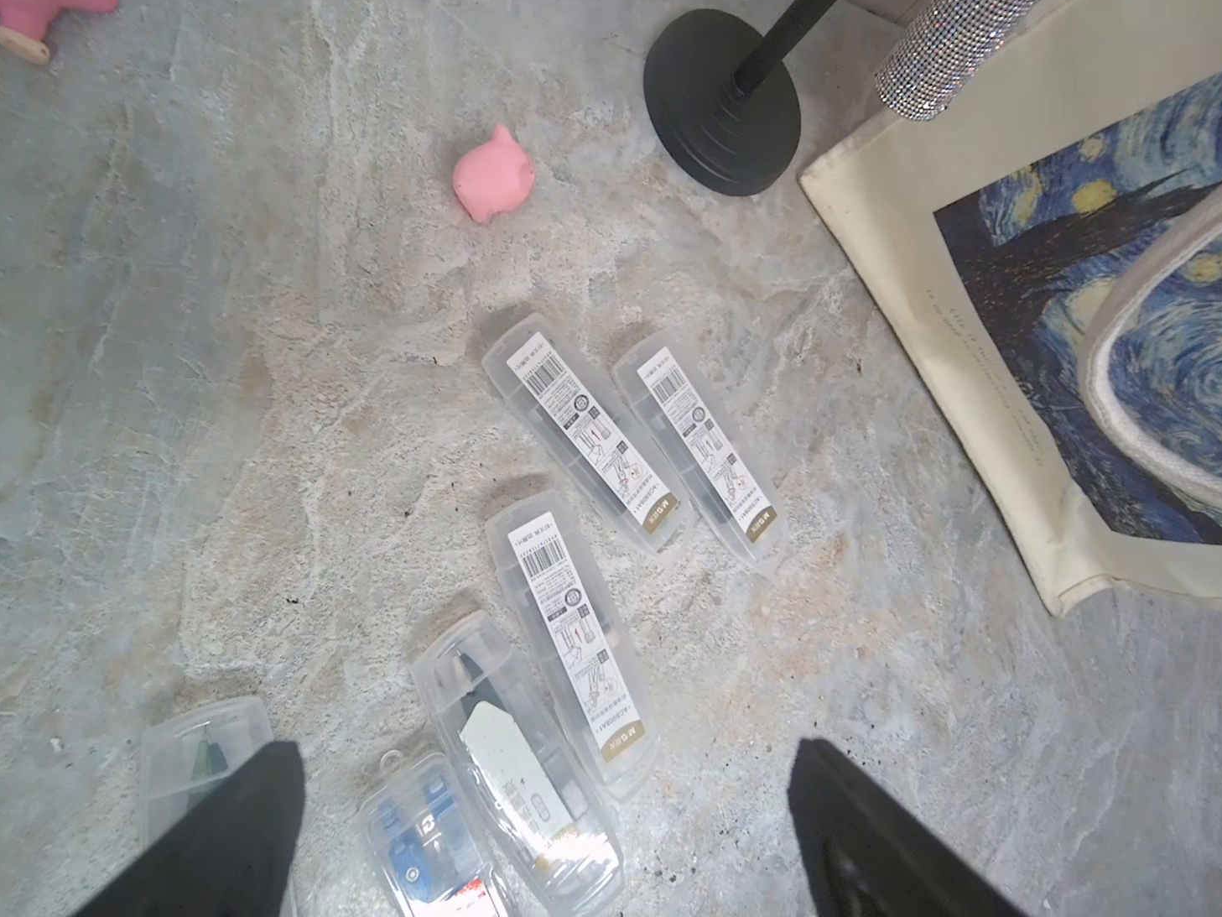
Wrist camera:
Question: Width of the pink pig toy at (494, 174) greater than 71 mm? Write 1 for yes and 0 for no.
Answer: 0

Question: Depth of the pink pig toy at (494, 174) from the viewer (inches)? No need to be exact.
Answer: 11 in.

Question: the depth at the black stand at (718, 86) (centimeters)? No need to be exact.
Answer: 35 cm.

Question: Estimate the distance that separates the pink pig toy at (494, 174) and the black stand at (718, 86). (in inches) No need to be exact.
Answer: 7 in.

